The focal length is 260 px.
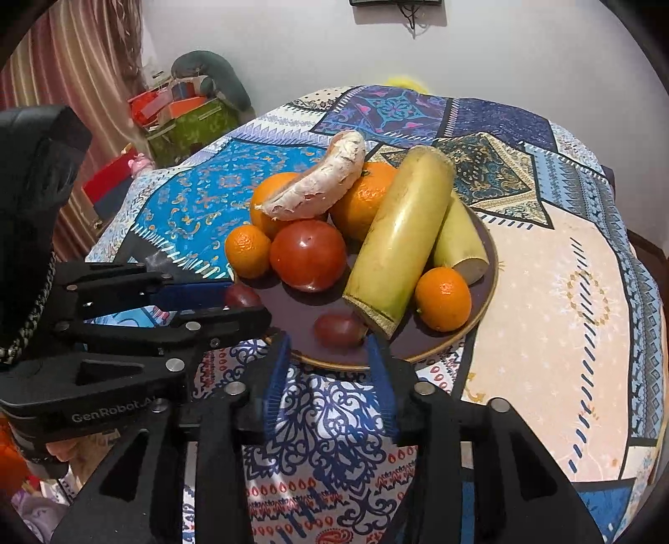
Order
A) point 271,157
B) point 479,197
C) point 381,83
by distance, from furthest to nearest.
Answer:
point 381,83, point 271,157, point 479,197

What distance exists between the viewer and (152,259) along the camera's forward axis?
0.228 m

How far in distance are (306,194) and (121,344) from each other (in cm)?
12.1

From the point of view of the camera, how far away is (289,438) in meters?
0.118

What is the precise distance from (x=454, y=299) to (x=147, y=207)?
1.165ft

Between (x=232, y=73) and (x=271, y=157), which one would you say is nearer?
(x=271, y=157)

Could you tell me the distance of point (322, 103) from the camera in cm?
40.7

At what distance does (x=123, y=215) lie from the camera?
0.286 metres

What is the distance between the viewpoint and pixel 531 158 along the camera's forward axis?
0.256 m

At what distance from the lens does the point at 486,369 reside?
12.3cm

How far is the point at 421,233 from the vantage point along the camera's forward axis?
12.8cm

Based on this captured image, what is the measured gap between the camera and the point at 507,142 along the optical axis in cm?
27.3

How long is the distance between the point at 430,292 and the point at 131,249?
1.069ft

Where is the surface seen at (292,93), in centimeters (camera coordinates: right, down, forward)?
(-18.8, -100.3, 114.3)

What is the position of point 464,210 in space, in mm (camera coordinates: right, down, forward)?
(94, -46, 154)

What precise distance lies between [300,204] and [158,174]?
329 millimetres

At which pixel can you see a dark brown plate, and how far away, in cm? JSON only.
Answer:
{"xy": [422, 340], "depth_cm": 12.9}

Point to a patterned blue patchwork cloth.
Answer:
(564, 293)

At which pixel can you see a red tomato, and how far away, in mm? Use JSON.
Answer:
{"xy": [308, 254], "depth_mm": 149}

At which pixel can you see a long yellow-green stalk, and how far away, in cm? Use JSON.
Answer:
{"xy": [397, 247], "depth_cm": 12.7}

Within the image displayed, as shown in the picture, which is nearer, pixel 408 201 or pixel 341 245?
pixel 408 201
